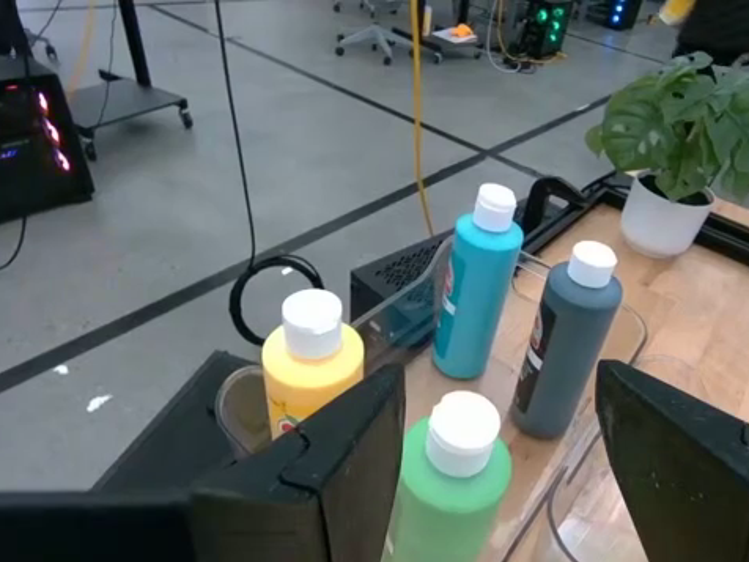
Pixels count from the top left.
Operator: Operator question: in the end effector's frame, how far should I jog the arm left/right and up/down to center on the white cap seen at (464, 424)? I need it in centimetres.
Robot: Move the gripper 0.4 centimetres to the left and 6.0 centimetres down.
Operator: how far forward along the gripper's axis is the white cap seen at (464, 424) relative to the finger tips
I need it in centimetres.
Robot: 6.8 centimetres or so.
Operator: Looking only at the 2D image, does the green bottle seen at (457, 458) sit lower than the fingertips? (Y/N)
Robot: Y.
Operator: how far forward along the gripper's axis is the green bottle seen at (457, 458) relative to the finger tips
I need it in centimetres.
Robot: 6.3 centimetres or so.
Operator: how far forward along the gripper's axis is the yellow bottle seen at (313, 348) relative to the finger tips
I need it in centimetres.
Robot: 11.3 centimetres or so.
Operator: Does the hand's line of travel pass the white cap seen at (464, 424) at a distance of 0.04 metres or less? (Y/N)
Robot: N
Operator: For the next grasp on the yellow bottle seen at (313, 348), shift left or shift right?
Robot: My answer: left.
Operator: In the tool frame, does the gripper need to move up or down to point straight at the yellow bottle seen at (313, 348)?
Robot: It's down in the gripper's frame.
